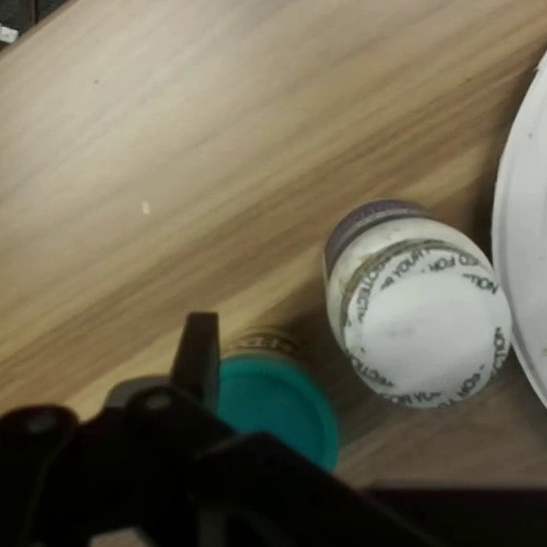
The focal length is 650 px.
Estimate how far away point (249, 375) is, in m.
0.191
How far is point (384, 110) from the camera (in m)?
0.226
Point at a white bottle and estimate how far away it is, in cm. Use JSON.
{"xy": [417, 303], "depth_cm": 15.2}
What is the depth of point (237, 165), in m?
0.232
